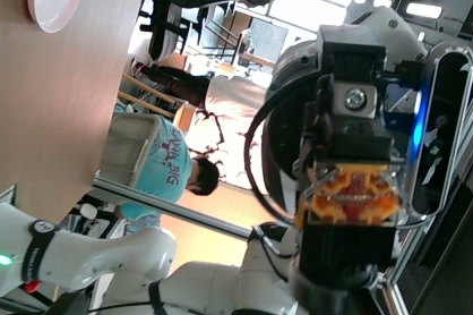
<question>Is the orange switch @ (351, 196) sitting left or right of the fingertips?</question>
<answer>Right.</answer>
